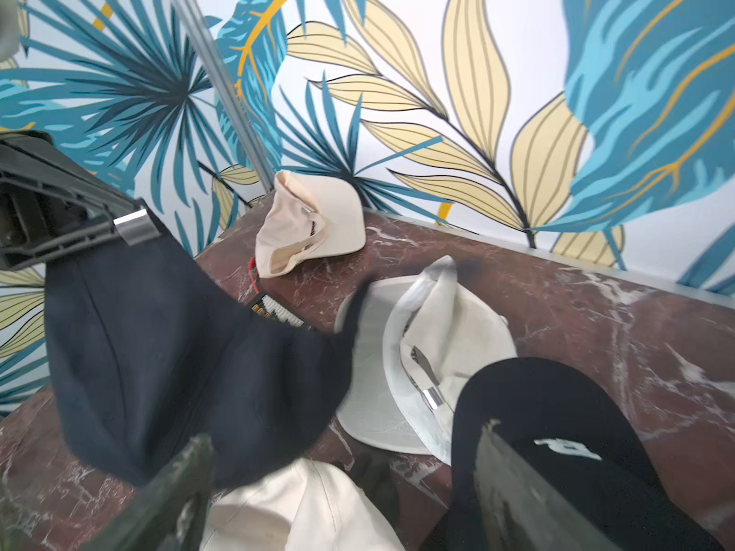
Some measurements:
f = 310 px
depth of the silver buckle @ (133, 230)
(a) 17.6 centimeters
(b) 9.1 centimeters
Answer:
(a)
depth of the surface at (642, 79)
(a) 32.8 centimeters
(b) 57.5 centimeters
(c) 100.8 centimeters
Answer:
(a)
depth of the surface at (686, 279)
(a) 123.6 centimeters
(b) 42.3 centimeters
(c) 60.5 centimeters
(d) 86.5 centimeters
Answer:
(b)
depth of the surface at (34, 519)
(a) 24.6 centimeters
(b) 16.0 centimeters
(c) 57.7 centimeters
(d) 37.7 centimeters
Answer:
(d)
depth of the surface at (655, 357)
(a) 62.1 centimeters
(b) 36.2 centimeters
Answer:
(b)
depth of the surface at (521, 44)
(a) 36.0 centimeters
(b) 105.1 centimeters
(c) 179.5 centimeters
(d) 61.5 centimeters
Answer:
(a)
